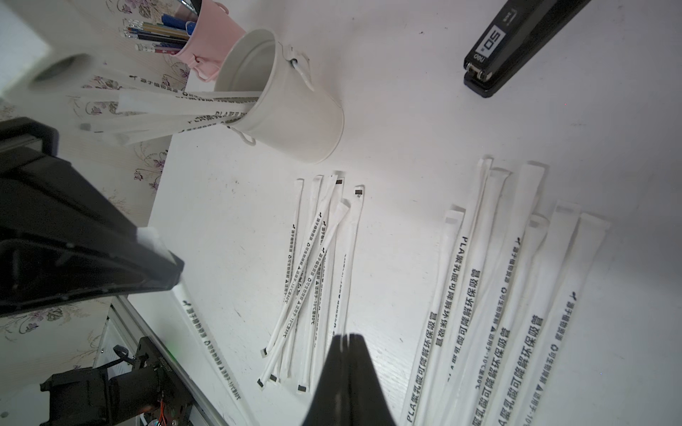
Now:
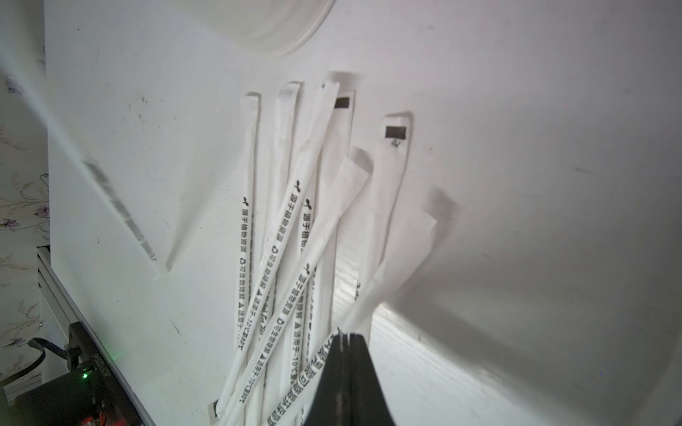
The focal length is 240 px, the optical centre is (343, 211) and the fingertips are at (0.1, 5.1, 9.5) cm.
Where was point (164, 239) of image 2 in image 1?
[239, 256]
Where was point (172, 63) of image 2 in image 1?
[257, 165]
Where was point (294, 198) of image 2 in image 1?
[318, 220]
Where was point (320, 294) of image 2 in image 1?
[328, 263]
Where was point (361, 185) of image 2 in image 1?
[346, 212]
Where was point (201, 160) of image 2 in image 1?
[270, 210]
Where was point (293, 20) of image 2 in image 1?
[321, 153]
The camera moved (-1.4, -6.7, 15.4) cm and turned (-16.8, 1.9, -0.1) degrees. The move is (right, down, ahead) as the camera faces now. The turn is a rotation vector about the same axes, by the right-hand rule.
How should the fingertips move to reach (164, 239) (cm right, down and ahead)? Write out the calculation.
In image 1: (239, 256)
Lens distortion: small
With the camera's turn undone = (239, 256) rotated by (16.8, -1.9, 0.1) degrees = (231, 185)
Shift in x = 231 - 164 = 67 px
Pixels from centre = 231 - 343 = -112 px
Depth = (focal length * move right - pixels from centre * move ahead) / shift = (240 * (-1.4) - (-112) * 15.4) / 67 = (-336 - (-1724.8)) / 67 = 1388.8 / 67 = 20.7 cm
Right of the camera ~ -15.6 cm
Down from the camera ~ 2.2 cm
Offset = (right, down, depth) - fingertips = (-15.6, 2.2, 20.7) - (0.1, 5.1, 9.5) = (-15.7, -2.9, 11.2) cm
Between the fingers? no
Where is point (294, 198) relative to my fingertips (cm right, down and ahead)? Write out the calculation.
In image 1: (318, 220)
Lens distortion: small
With the camera's turn undone = (318, 220) rotated by (16.8, -1.9, 0.1) degrees = (309, 148)
Shift in y = 148 - 198 = -50 px
Pixels from centre = 148 - 211 = -63 px
Depth = (focal length * move down - pixels from centre * move ahead) / shift = (240 * (-6.7) - (-63) * 15.4) / (-50) = (-1608 - (-970.2)) / (-50) = -637.8 / (-50) = 12.8 cm
Right of the camera = (x - centre x) * depth / focal length = (294 - 343) * 12.8 / 240 = -2.6 cm
Down from the camera = (y - centre y) * depth / focal length = (198 - 211) * 12.8 / 240 = -0.7 cm
Offset = (right, down, depth) - fingertips = (-2.6, -0.7, 12.8) - (0.1, 5.1, 9.5) = (-2.7, -5.8, 3.3) cm
Between the fingers? no
